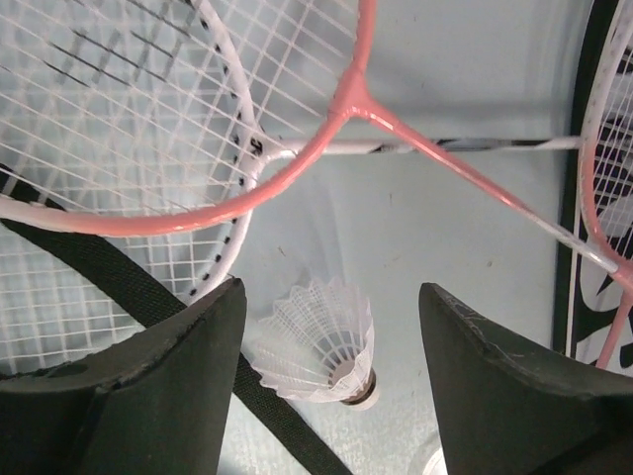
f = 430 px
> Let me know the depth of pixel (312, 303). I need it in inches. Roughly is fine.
Around 9 inches.
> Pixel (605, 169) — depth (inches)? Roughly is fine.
Around 11 inches.
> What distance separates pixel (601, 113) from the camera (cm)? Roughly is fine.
Around 24 centimetres.
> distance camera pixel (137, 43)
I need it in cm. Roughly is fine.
Around 16 centimetres.
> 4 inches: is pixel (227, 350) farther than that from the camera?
Yes.
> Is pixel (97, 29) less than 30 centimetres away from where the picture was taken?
Yes.
